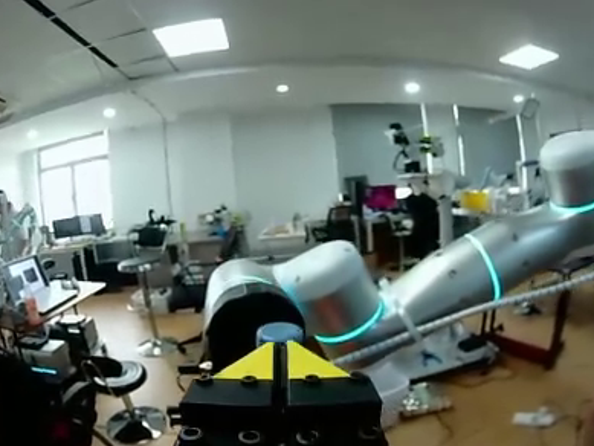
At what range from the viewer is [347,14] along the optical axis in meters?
2.27

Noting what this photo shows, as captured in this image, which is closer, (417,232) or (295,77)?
(295,77)

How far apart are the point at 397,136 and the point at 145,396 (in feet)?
7.70

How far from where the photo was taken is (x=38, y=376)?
2.227 feet

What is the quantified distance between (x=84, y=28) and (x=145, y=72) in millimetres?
1190

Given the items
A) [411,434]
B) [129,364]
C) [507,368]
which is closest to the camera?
[411,434]

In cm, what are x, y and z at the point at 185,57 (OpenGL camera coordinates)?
(-108.1, 164.6, -277.3)

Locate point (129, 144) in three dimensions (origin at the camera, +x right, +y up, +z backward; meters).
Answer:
(-2.590, 1.229, -4.448)

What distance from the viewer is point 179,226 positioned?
3.87 metres

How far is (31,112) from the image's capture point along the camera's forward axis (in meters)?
2.78

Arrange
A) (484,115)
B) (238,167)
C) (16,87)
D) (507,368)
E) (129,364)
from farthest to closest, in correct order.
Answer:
(484,115), (238,167), (16,87), (507,368), (129,364)

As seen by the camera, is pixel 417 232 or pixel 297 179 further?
pixel 297 179

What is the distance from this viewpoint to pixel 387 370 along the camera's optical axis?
1.48 m

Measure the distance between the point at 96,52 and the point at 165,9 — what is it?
33.95 inches

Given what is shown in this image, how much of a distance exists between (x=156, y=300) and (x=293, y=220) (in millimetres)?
1762

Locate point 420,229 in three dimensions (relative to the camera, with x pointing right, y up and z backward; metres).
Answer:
(1.698, -0.094, -4.230)

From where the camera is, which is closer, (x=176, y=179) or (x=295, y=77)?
(x=295, y=77)

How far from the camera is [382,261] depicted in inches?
182.48

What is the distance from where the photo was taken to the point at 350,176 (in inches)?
201.85

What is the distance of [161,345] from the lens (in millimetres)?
2480

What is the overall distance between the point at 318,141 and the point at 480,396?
4.24 meters

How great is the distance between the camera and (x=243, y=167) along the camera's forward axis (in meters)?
4.78

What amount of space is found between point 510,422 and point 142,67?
4.07 m
